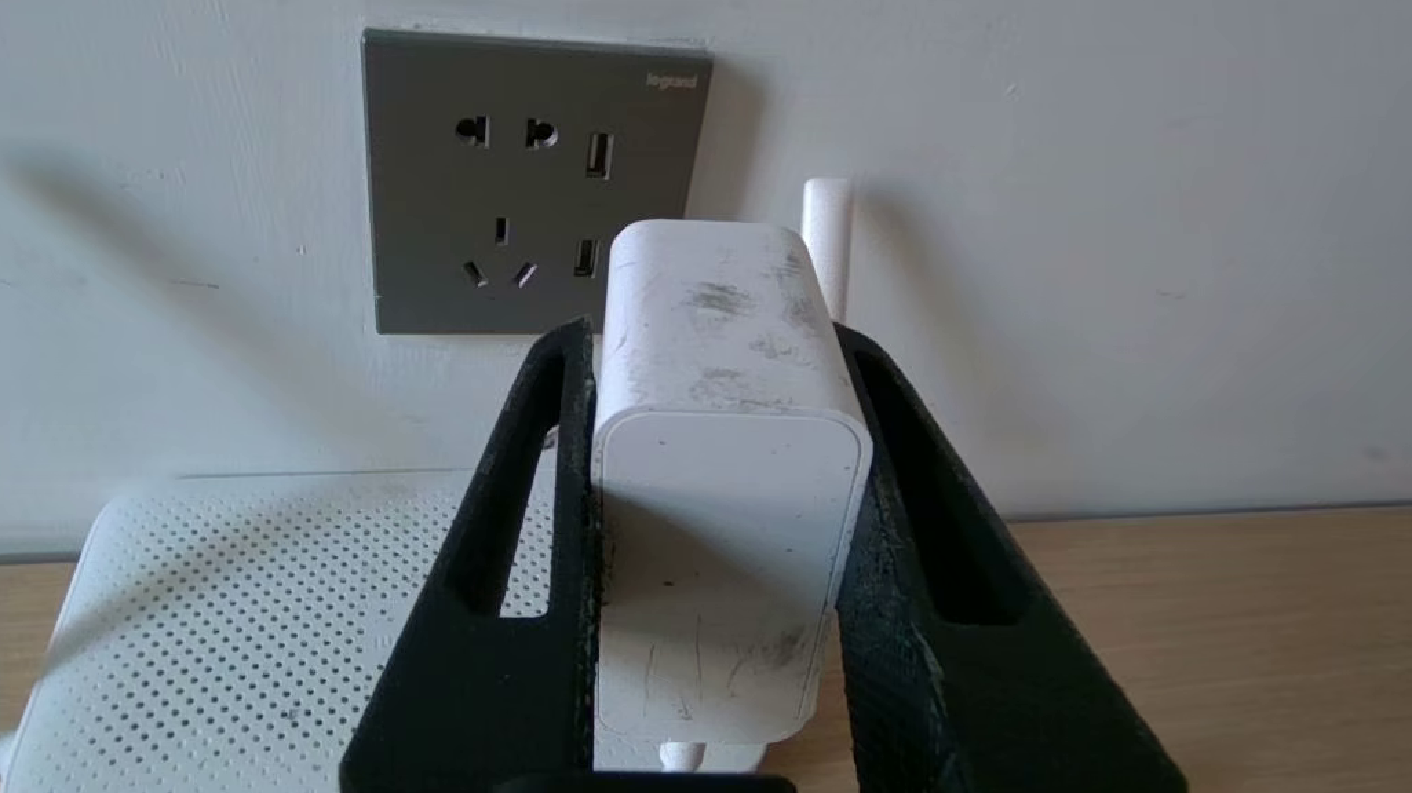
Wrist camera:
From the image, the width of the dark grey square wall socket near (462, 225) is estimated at 8.9cm.
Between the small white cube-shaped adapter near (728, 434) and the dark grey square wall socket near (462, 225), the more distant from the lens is the dark grey square wall socket.
